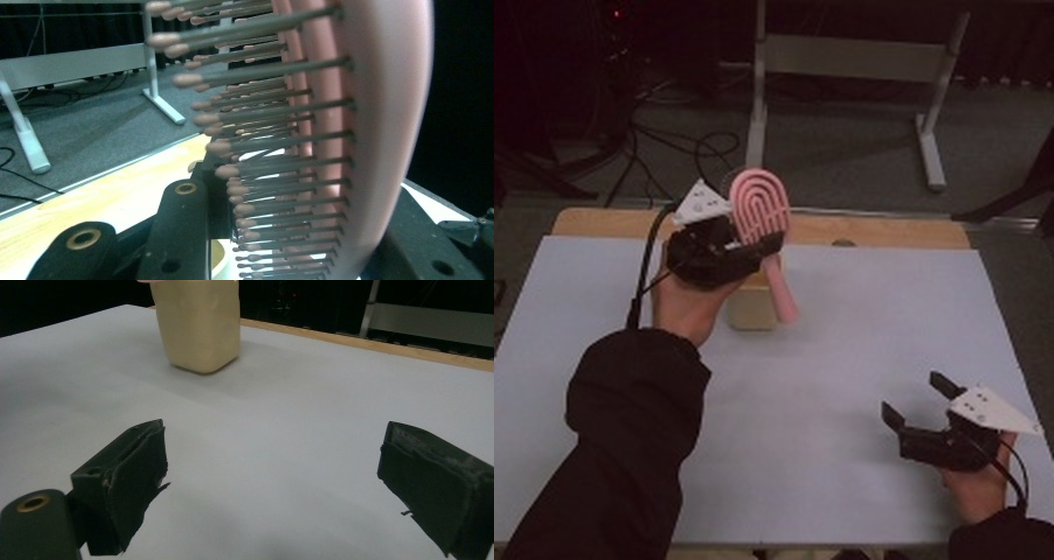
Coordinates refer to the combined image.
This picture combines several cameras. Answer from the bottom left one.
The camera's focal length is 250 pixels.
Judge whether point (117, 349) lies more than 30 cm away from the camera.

Yes.

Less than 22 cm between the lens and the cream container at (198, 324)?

No.

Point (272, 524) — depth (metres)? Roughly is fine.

0.16 m.

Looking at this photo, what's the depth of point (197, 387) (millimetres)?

301 mm.

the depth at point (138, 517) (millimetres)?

72 mm.

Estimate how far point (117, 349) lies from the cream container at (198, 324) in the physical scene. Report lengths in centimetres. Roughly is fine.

19 cm.

